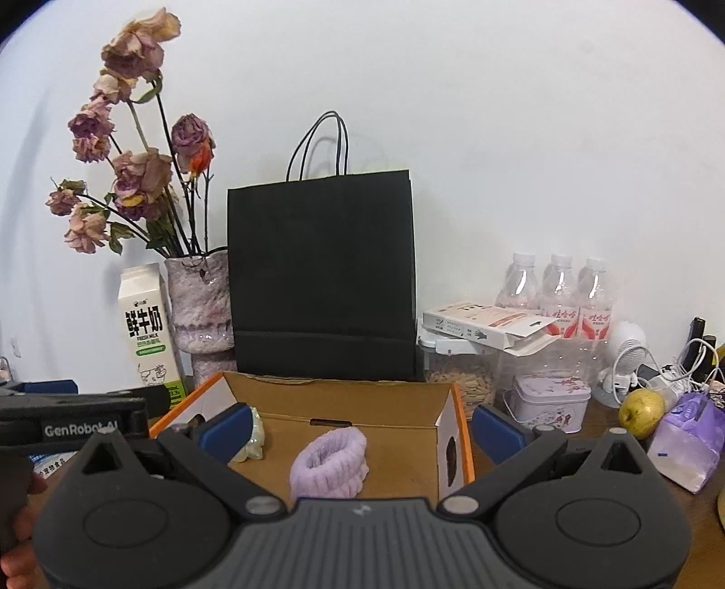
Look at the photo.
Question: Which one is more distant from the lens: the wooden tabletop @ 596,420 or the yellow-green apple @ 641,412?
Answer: The wooden tabletop is the more distant one.

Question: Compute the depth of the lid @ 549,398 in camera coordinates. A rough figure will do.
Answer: The depth is 37 cm.

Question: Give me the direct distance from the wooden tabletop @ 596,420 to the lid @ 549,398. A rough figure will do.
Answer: Looks like 12 cm.

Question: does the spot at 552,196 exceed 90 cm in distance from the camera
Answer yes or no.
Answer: no

